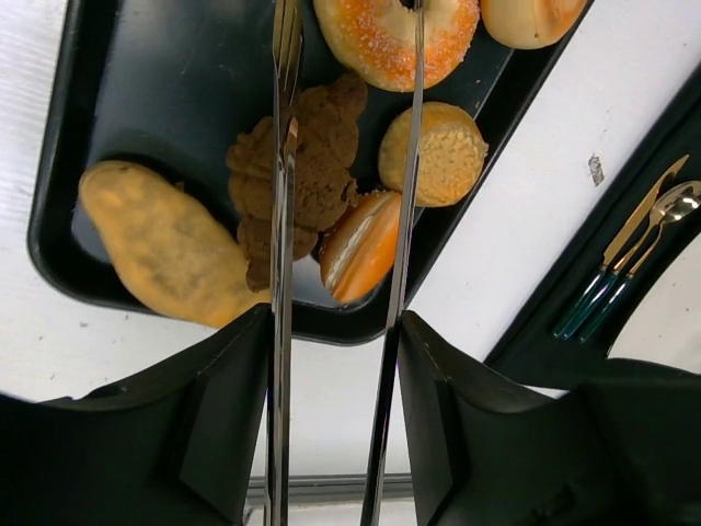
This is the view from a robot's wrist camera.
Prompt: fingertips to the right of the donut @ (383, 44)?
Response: no

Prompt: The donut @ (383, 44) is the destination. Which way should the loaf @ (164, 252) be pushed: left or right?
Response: right

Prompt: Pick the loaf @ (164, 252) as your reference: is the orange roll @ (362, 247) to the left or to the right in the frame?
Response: right

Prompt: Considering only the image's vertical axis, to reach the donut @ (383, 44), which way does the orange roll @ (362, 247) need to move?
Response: up

